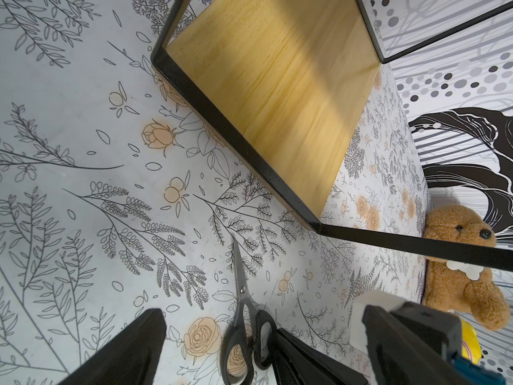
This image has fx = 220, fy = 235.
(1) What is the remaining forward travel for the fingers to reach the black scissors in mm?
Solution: Roughly 48 millimeters
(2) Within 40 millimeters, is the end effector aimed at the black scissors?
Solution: No
